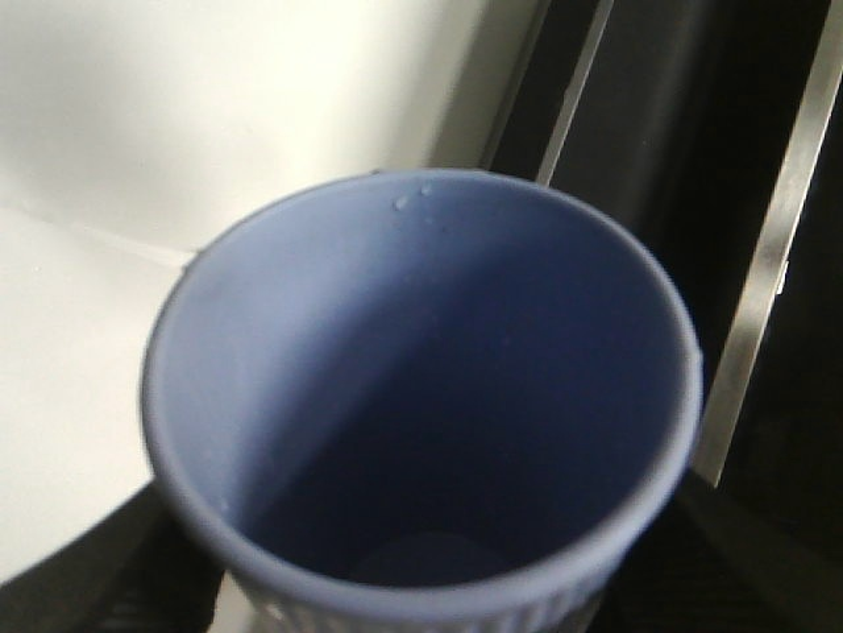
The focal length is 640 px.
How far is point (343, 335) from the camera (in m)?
0.128
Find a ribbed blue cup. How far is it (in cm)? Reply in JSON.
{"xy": [423, 397], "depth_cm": 14.2}
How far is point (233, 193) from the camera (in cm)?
34.9
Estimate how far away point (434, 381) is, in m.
0.140
